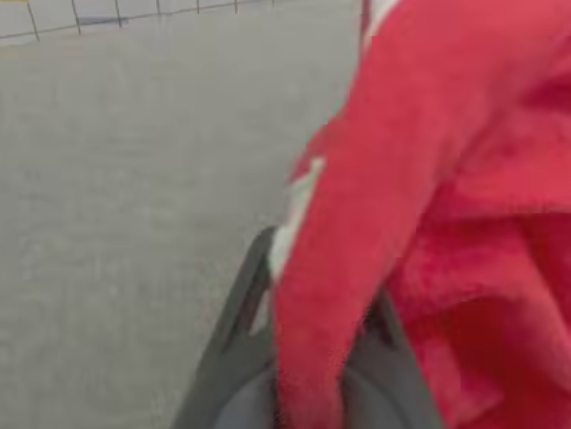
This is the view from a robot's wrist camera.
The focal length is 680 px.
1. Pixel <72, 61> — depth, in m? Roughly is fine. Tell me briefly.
The estimated depth of pixel <72, 61> from the camera is 0.29 m.
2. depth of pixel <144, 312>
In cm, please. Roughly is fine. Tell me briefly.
From the viewpoint of this photo, pixel <144, 312> is 19 cm away.
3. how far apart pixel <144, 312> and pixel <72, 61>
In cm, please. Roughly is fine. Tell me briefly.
The distance from pixel <144, 312> to pixel <72, 61> is 14 cm.
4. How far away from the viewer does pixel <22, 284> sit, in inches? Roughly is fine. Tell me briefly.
Relative to the camera, pixel <22, 284> sits at a depth of 8 in.
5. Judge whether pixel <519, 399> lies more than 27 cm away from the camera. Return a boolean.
false
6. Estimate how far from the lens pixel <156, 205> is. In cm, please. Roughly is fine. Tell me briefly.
Pixel <156, 205> has a depth from the camera of 22 cm.
